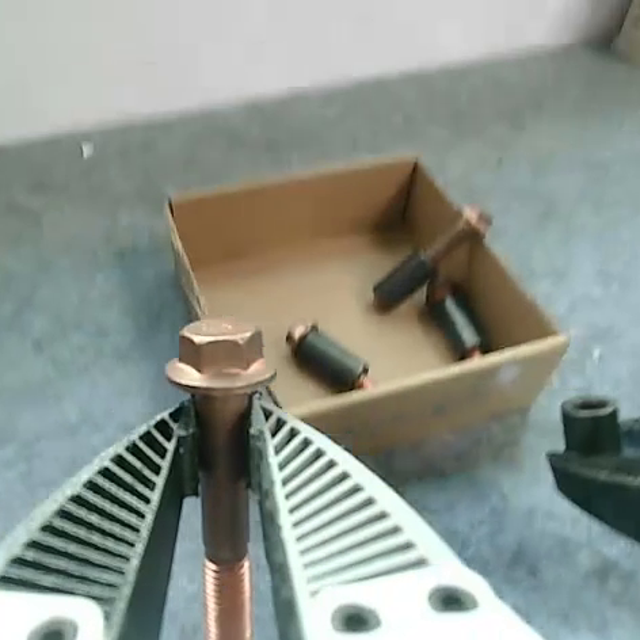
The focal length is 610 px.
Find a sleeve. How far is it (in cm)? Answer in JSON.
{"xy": [590, 419], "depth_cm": 20.6}
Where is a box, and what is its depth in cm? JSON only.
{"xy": [448, 387], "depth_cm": 25.2}
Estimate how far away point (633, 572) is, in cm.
24.9
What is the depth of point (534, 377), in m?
0.273
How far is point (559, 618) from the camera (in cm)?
23.8
